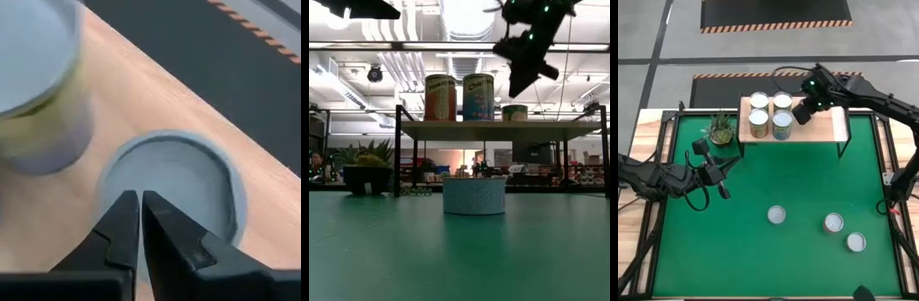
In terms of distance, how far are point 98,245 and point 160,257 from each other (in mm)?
21

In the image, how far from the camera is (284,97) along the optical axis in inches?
51.26

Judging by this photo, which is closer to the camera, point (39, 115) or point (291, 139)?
point (39, 115)

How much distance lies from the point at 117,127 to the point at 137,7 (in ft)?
4.20

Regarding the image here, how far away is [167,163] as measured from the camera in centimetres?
14.9

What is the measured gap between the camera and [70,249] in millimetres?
183

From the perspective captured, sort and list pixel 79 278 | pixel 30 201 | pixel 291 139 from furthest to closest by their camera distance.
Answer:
pixel 291 139, pixel 30 201, pixel 79 278

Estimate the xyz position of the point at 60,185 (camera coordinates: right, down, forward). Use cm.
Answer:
(-5.6, 2.1, 19.0)

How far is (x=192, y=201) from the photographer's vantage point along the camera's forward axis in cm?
14.5

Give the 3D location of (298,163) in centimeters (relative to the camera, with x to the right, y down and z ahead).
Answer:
(54.2, 4.7, 123.1)

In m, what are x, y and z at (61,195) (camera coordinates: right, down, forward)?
(-0.055, 0.027, 0.189)

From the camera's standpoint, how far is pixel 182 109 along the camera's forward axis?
0.21 m

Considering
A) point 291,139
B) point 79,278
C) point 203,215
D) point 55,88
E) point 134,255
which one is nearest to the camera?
point 79,278

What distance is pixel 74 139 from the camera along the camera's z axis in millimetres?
154

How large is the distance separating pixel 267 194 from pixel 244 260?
15.1 centimetres

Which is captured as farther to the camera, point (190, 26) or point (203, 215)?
point (190, 26)

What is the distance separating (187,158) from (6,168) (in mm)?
113

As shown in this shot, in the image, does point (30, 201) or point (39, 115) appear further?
point (30, 201)

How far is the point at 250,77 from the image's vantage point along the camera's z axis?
1310mm

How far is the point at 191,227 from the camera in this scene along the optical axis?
7.8 centimetres

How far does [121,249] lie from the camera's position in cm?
6.6

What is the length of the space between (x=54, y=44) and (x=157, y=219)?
2.81 inches

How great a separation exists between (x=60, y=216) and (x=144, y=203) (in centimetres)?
10.8
